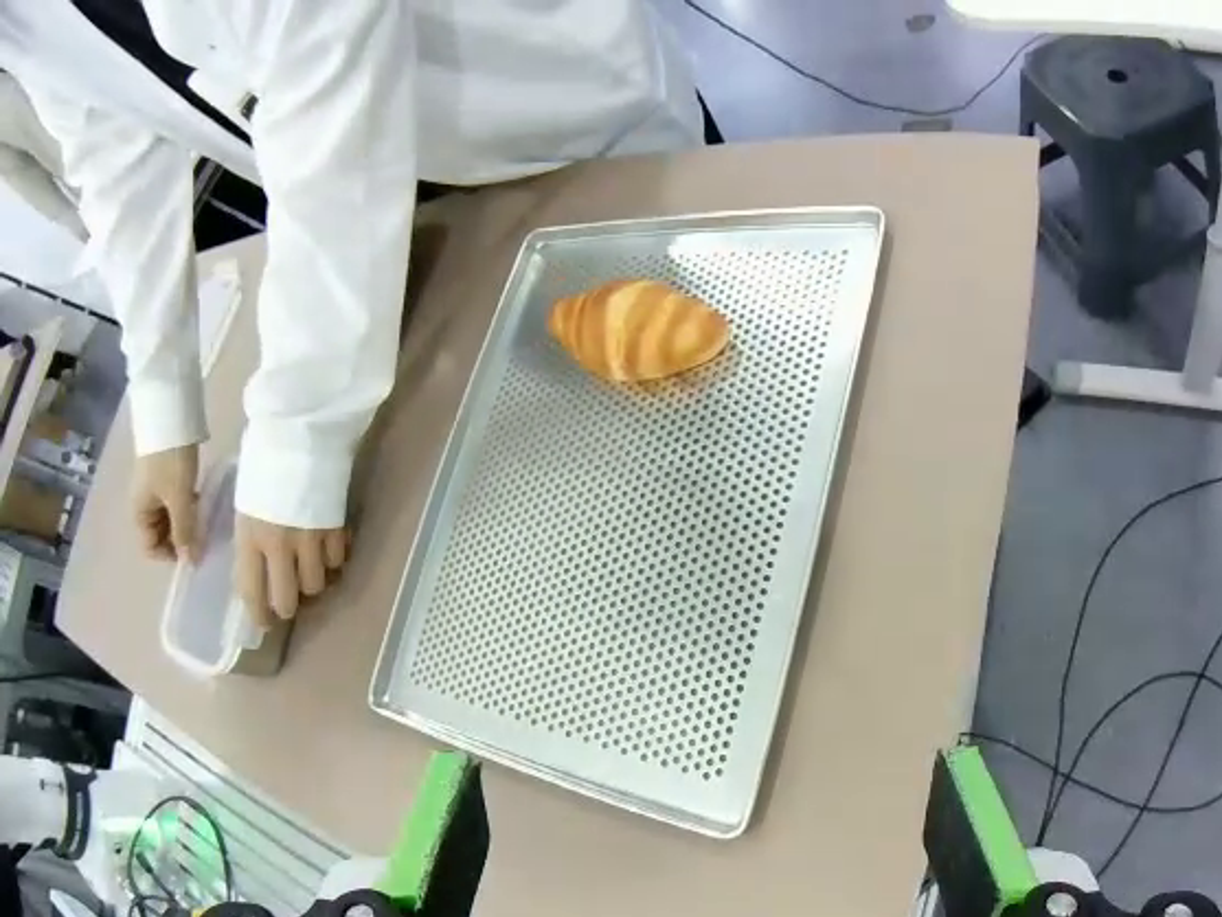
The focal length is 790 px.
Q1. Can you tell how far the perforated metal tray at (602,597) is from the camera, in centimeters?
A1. 50.1cm

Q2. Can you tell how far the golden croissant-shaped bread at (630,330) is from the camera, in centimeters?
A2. 50.2cm

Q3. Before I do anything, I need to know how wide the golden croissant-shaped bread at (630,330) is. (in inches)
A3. 2.7in

